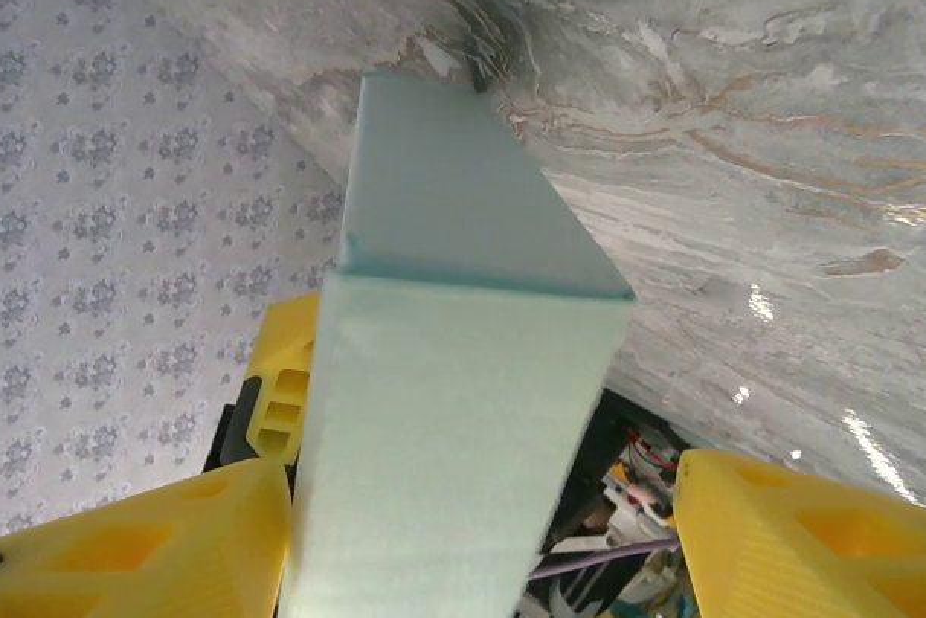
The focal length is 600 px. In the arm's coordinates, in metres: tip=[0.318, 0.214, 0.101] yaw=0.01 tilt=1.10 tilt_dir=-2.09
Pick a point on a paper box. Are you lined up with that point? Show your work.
Paper box: at (444, 423)
Going straight down, the gripper lands at: (483, 481)
Error right in the image ≈ -0.010 m
Error up in the image ≈ 0.012 m
Image right, in the arm's axes = (cos(yaw), sin(yaw)) = (cos(0.01), sin(0.01)) = (1.000, 0.010)
Image up, in the arm's axes = (-sin(yaw), cos(yaw)) = (-0.010, 1.000)
Move = error right × image right + error up × image up = -0.010 × (1.000, 0.010) + 0.012 × (-0.010, 1.000) = (-0.010, 0.012) m
Goal = tip + move = (0.318, 0.214) + (-0.010, 0.012) = (0.308, 0.226) m
Distance to move = √((-0.010)² + 0.012²) = 0.016 m
Lined up (within 0.02 m)? 0.016 < 0.02, so yes
